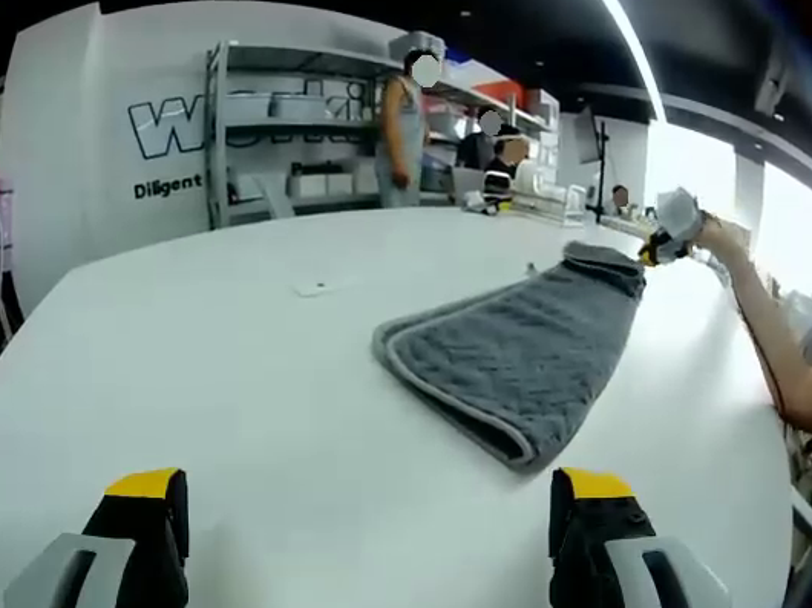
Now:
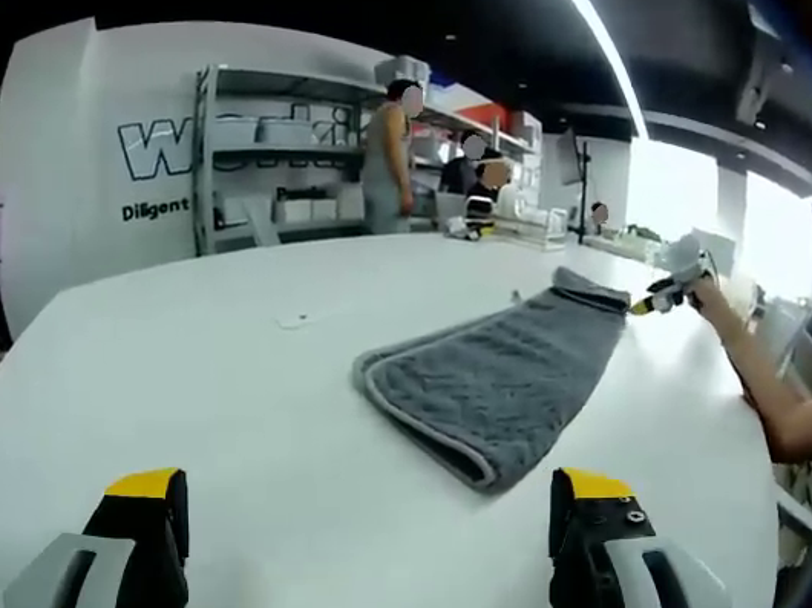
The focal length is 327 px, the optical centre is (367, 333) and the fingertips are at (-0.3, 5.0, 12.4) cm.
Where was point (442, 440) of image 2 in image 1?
[474, 414]
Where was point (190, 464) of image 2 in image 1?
[195, 449]
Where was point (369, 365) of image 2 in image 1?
[391, 335]
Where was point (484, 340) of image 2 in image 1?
[506, 311]
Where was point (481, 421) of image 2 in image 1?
[513, 394]
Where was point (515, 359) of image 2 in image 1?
[538, 330]
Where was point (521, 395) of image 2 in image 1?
[551, 368]
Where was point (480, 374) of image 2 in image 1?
[505, 345]
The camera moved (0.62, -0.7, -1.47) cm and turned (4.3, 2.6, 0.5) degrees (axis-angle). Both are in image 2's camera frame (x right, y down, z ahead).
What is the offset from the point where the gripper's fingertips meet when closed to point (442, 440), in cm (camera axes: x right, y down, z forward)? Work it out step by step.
Same point in image 1: (474, 414)
Lens distortion: too large to triangulate
Depth by eye ≈ 19.3 cm
Right of the camera ≈ 4.7 cm
Down from the camera ≈ 6.7 cm
From the fingertips = (right, down, depth) − fingertips = (4.7, 6.7, 19.3) − (-0.3, 5.0, 12.4) = (5.0, 1.7, 6.9) cm
Between the fingers? no
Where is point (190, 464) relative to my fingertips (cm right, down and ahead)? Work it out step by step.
Same point in image 1: (195, 449)
Lens distortion: too large to triangulate
Depth by eye ≈ 17.5 cm
Right of the camera ≈ -11.3 cm
Down from the camera ≈ 8.4 cm
From the fingertips = (right, down, depth) − fingertips = (-11.3, 8.4, 17.5) − (-0.3, 5.0, 12.4) = (-11.0, 3.4, 5.1) cm
Between the fingers? no
